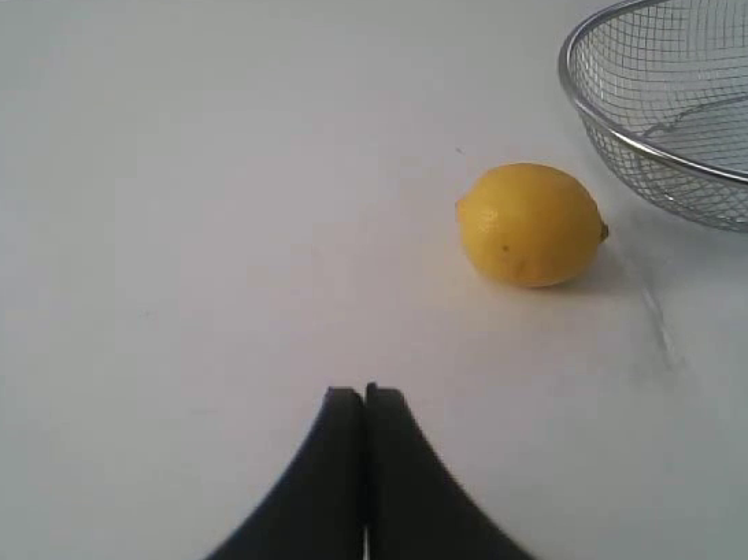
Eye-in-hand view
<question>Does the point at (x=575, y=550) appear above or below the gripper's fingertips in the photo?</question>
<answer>Below.</answer>
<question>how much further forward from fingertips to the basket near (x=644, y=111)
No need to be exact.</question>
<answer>~12 inches.</answer>
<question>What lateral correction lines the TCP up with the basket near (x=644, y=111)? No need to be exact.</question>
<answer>Right: 7 inches.</answer>
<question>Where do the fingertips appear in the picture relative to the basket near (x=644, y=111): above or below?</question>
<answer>Below.</answer>
